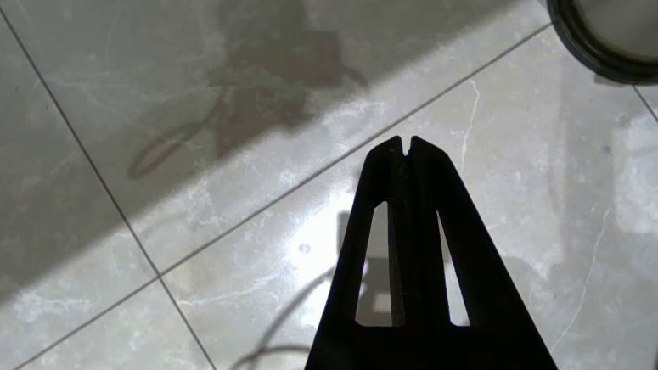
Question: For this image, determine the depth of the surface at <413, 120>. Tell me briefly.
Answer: About 0.676 metres from the camera.

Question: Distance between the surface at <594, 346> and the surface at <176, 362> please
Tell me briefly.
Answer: approx 0.499 metres

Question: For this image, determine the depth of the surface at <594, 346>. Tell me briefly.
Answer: Maybe 0.630 metres.

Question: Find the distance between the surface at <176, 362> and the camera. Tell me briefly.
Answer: The surface at <176, 362> sits about 0.668 metres away.

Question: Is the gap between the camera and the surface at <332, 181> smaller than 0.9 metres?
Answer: Yes.

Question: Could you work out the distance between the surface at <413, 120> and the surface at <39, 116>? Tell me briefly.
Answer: About 0.469 metres.

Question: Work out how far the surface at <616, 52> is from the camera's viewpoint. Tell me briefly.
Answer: That's 0.635 metres.

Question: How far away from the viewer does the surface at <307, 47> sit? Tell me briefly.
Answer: I'd estimate 0.697 metres.

